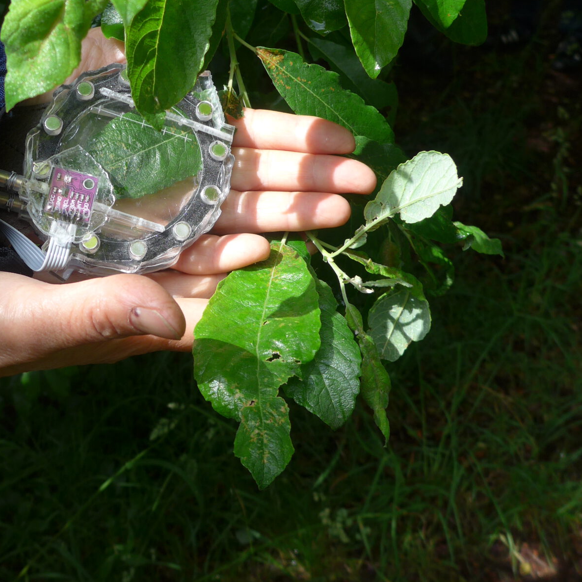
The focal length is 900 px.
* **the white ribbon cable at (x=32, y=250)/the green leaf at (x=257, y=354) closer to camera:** The green leaf.
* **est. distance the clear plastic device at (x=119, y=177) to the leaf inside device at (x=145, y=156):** 13 millimetres.
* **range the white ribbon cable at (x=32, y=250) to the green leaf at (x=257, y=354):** 115 millimetres.
